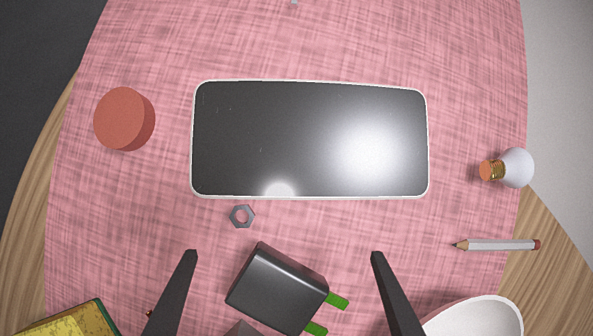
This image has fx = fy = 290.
Tell me the depth offset from the charger at x=281, y=292 to the phone at x=308, y=141.
A. 2.2 centimeters B. 0.3 centimeters C. 0.6 centimeters D. 1.1 centimeters
=> A. 2.2 centimeters
How far is the bulb at x=509, y=168 away from the nut at x=236, y=220?
A. 17.6 centimeters B. 32.8 centimeters C. 9.4 centimeters D. 61.2 centimeters
=> A. 17.6 centimeters
Estimate the distance between the camera and the pencil at x=497, y=245.
A. 6.7 centimeters B. 10.5 centimeters C. 16.5 centimeters D. 25.8 centimeters
=> C. 16.5 centimeters
What distance is there between the cap at x=124, y=120 and the charger at x=281, y=292?
A. 13.0 centimeters B. 23.9 centimeters
=> A. 13.0 centimeters
What's the depth of the spot at x=79, y=143 in this frame?
A. 24.8 centimeters B. 15.7 centimeters
=> B. 15.7 centimeters
distance from camera to the spot at x=35, y=230?
A. 15.4 centimeters B. 28.2 centimeters
=> A. 15.4 centimeters
Is the cap at x=124, y=120 nearer than 7 centimeters to the camera or not?
A. No B. Yes
=> A. No
